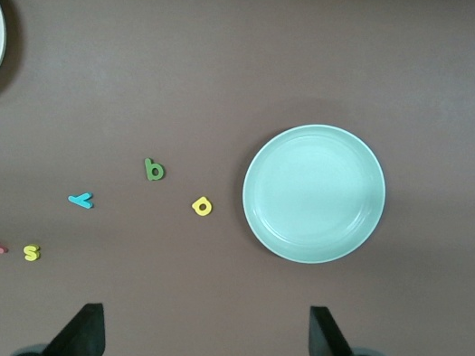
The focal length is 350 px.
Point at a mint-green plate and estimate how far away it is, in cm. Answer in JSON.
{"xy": [314, 187], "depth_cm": 50.6}
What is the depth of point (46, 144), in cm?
51.5
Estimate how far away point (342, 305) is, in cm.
54.2
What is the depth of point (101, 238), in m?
0.54
